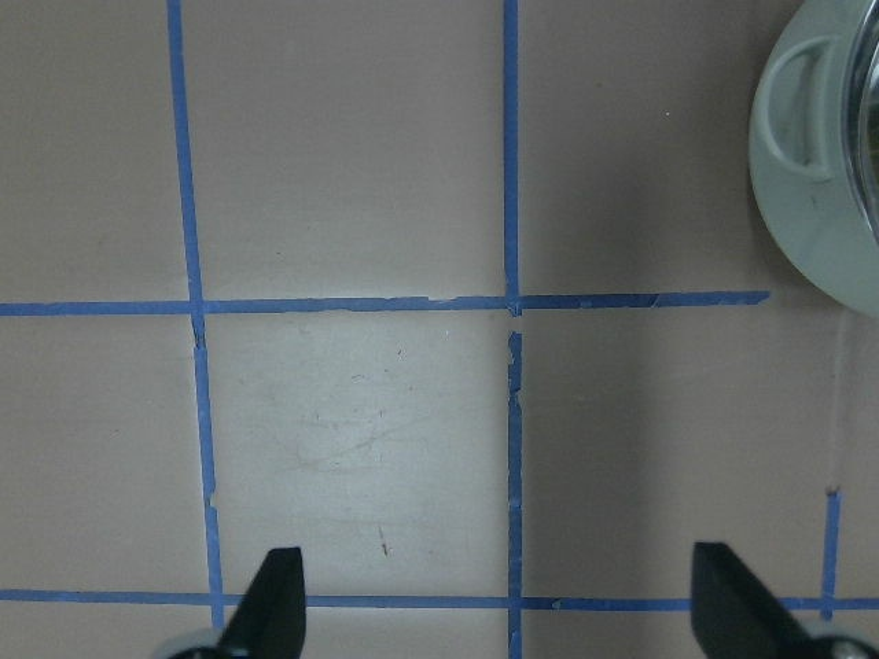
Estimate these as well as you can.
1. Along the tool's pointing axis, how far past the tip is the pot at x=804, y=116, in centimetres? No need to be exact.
20
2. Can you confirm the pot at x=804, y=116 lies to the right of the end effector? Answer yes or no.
yes
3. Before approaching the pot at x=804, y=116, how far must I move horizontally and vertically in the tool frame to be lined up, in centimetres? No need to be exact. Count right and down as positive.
18, -15
